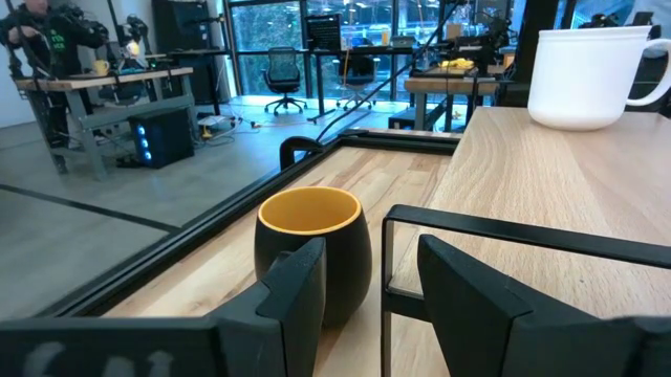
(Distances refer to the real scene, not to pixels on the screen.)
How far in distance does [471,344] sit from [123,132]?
4192mm

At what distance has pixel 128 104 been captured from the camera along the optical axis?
11.000 ft

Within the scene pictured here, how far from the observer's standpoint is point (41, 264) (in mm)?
1929

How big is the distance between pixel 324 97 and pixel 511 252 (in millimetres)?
5136

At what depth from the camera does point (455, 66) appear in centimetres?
231.4

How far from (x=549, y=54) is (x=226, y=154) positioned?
360.8 centimetres

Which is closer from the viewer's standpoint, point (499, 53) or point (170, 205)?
point (499, 53)

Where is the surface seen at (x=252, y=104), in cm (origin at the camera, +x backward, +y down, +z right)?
(-561.8, -146.0, -143.6)

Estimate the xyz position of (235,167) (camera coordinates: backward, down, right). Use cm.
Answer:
(-326.6, -24.3, -99.5)

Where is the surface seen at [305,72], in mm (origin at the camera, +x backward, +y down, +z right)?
(-5078, -1791, -497)

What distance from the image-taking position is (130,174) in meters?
3.178

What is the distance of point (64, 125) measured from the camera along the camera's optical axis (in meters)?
3.092

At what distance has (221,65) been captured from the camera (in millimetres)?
5010

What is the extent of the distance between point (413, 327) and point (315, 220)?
5.20 inches

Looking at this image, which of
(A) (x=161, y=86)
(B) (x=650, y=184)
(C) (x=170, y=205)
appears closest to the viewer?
(B) (x=650, y=184)

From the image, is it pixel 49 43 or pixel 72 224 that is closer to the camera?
pixel 72 224

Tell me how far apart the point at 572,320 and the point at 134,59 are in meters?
4.079

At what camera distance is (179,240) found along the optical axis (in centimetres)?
43.1

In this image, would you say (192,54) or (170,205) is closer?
(170,205)

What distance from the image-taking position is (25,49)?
2.835 meters

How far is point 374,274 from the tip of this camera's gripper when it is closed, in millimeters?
276

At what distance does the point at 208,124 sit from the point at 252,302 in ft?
14.601

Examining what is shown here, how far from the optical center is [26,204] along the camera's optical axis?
265.8 cm

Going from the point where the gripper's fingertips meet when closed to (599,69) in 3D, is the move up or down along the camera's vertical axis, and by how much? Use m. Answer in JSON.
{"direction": "up", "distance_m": 0.128}

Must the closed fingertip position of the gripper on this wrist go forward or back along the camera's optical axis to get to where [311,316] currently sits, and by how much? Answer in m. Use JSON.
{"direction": "back", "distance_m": 0.030}

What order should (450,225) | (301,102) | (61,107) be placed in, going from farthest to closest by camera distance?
(301,102)
(61,107)
(450,225)

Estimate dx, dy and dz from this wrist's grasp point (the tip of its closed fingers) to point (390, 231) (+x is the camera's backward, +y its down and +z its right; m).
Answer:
(-0.015, -0.005, 0.009)
